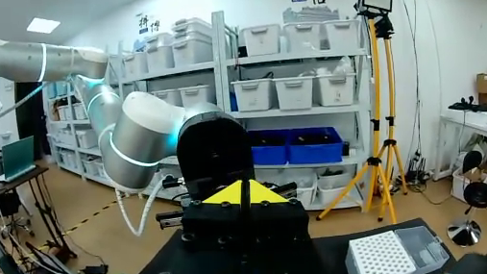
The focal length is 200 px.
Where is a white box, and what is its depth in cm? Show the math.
Location: (295, 90)
Edge pixels: (277, 95), (312, 91)
Size in pixels = sqrt((312 - 277)^2 + (95 - 91)^2) = 35 px
Physical size: about 24.7 cm
Distance = focal length * physical size / size in pixels = 200 * 24.7 / 35 = 141.1 cm
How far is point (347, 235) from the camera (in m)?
0.39
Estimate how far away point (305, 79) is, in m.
1.35
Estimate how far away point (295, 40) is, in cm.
145.6
